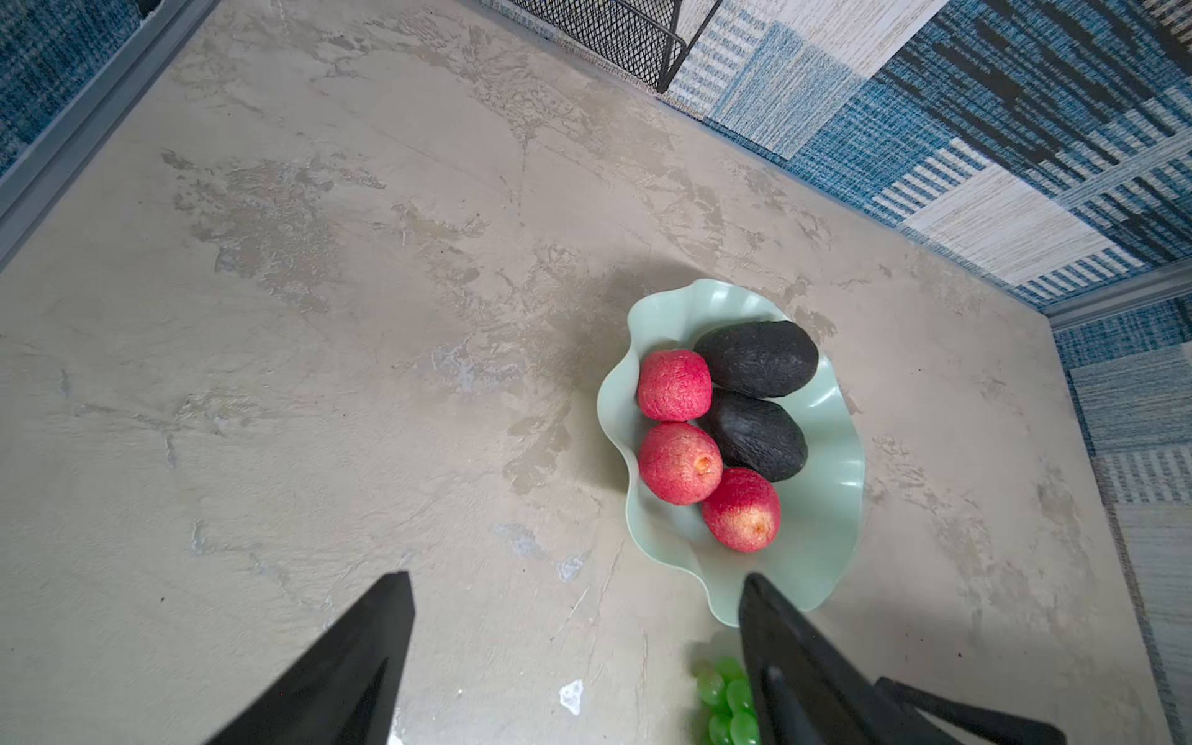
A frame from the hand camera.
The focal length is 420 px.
Input: I'd like to know the width of the red apple located at 680,467. Use centimeters. Reply in plain English.
Output: The real-world width of the red apple located at 680,467 is close to 5.7 centimetres.
Input: From this vantage point, how far off is the avocado located at 759,355 in centimeters? Reply in plain English.
Output: Relative to the camera, the avocado located at 759,355 sits at a depth of 32.0 centimetres.
Input: What's the depth of the fruit bowl in this frame in centimeters? Reply in plain English.
Output: The camera sees the fruit bowl at a depth of 31.4 centimetres.
Input: Where along the depth axis is the red apple located at 680,467, counting from the camera in centimeters? Reply in plain English.
Output: Along the camera's viewing axis, the red apple located at 680,467 is 29.0 centimetres out.
Input: So how far is the fruit bowl located at 804,560 from the red apple located at 680,467 in centimeters? Reply in plain English.
Output: In the real scene, the fruit bowl located at 804,560 and the red apple located at 680,467 are separated by 12.5 centimetres, point to point.
